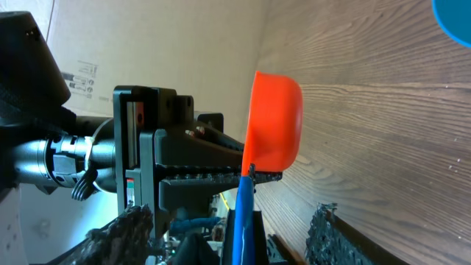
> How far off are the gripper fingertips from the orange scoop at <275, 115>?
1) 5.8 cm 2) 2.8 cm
1
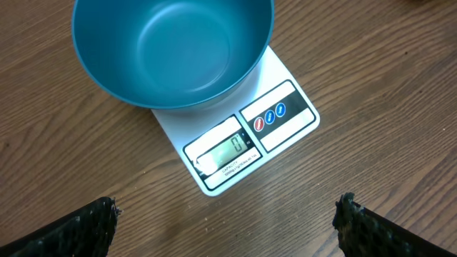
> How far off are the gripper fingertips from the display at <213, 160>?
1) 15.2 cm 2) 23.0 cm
1
